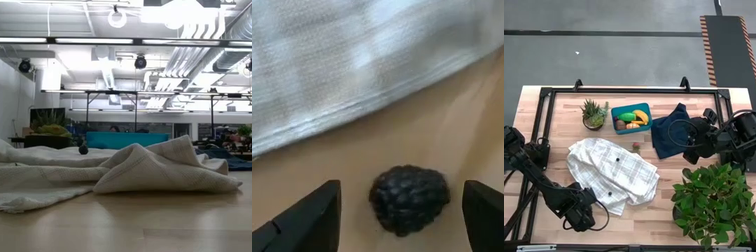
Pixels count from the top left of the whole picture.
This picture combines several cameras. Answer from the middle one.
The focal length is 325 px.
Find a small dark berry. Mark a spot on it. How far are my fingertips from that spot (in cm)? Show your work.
Where the fingertips would meet: at (409, 197), depth ≈ 11.0 cm
Small dark berry: at (409, 198), depth ≈ 11.0 cm
Forward = object depth - fingertip depth = 11.0 - 11.0 = 0.0 cm
Right of the fingertips ≈ 0.0 cm
Down from the fingertips ≈ 0.1 cm
Total distance = sqrt(forward^2 + right^2 + down^2) = sqrt(0.0^2 + 0.0^2 + 0.1^2) = 0.1 cm
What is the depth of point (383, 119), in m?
0.118
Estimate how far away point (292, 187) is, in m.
0.116
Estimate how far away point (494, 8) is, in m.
0.111
